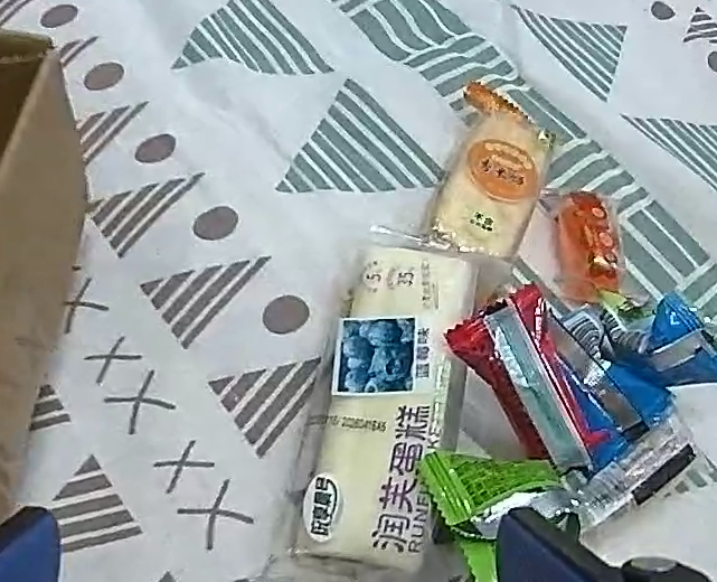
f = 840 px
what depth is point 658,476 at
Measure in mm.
260

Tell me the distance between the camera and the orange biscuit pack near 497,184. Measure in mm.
320

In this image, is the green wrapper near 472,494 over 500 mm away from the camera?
no

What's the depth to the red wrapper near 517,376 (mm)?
254

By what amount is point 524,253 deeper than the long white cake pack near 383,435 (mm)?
88

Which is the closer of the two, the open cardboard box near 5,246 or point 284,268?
open cardboard box near 5,246

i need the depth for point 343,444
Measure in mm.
247

